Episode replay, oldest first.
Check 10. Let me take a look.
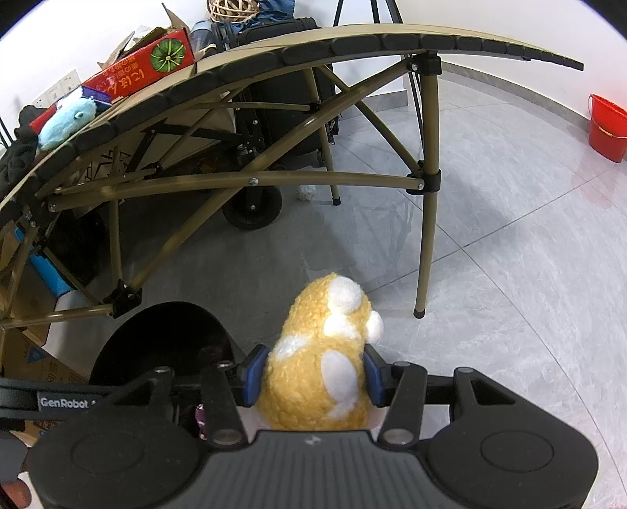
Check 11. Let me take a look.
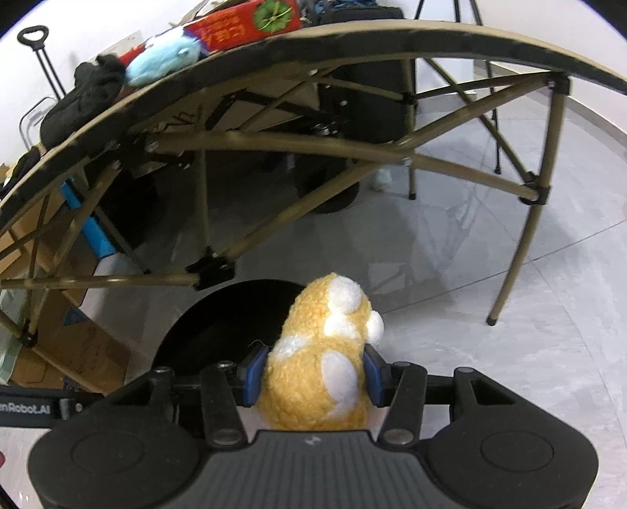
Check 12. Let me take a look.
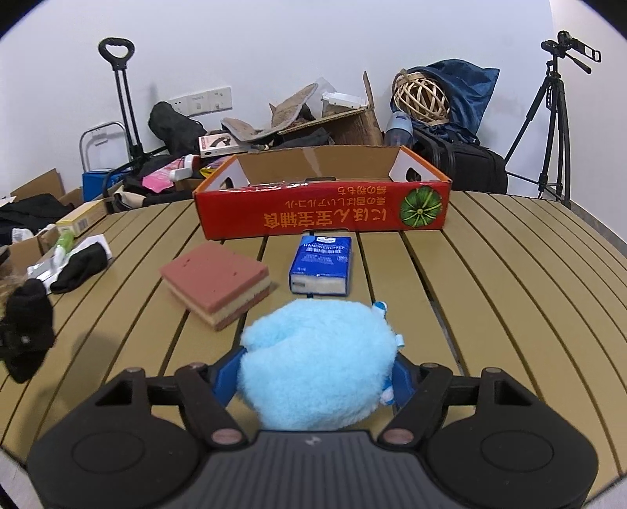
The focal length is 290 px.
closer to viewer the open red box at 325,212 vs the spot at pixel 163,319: The spot at pixel 163,319.
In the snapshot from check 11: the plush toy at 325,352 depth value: 114 millimeters.
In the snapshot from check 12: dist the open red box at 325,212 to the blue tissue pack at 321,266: 112 millimeters.
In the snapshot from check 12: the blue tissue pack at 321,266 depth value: 265 millimeters.
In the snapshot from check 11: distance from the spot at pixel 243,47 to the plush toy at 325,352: 126 millimeters.
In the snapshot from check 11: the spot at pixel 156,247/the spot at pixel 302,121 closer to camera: The spot at pixel 302,121.
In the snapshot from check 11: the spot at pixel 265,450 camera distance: 51 millimeters.
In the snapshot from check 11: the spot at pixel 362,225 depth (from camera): 732 millimeters.
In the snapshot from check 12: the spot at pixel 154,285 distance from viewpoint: 304 millimeters.
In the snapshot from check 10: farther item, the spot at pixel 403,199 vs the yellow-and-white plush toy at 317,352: The spot at pixel 403,199.
